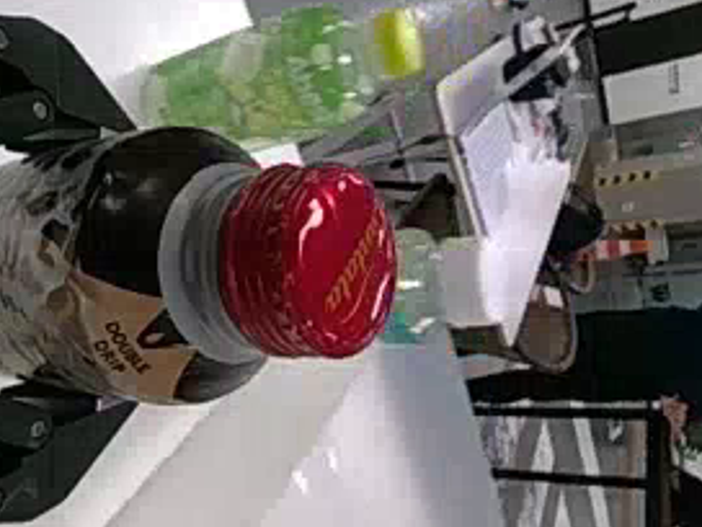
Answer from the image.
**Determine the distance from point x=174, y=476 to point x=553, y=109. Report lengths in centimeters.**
176.5 centimeters.

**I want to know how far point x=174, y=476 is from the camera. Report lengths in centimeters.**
28.8 centimeters.

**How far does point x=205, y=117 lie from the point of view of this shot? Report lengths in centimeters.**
29.9 centimeters.

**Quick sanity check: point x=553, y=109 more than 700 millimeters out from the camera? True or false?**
True.

